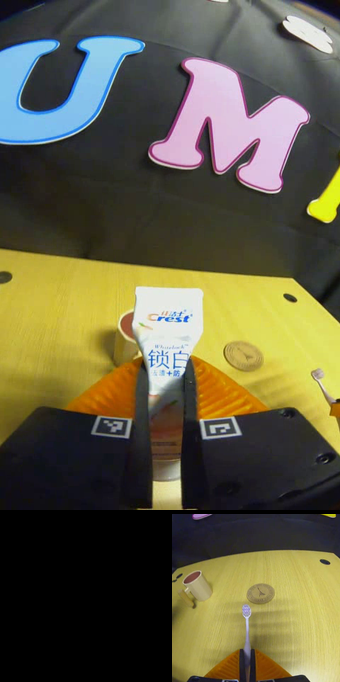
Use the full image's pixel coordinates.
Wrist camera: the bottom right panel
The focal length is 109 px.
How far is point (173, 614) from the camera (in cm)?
38.5
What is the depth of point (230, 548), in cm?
51.9
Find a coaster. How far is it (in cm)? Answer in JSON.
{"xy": [260, 593], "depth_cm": 34.5}
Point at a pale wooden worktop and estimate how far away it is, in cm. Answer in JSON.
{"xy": [313, 621], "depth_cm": 24.3}
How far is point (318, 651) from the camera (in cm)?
19.1
